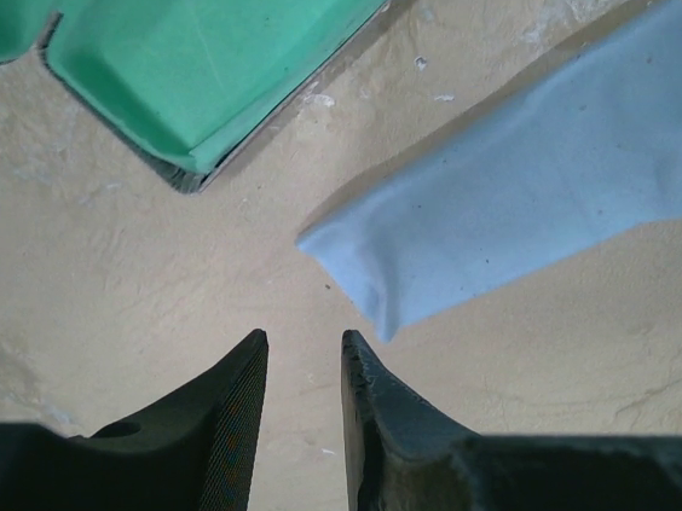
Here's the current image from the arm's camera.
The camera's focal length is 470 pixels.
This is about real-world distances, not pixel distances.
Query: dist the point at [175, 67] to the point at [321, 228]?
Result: The distance is about 7.6 cm.
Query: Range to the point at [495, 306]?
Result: I'd estimate 19.5 cm.
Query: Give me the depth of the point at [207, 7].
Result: Somewhere near 14.3 cm.
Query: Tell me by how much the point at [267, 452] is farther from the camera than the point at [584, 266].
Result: 10.2 cm farther.
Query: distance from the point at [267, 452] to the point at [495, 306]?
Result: I'd say 16.9 cm.
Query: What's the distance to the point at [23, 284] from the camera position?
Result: 22.8 cm, roughly.
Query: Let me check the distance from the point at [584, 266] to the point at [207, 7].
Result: About 15.9 cm.
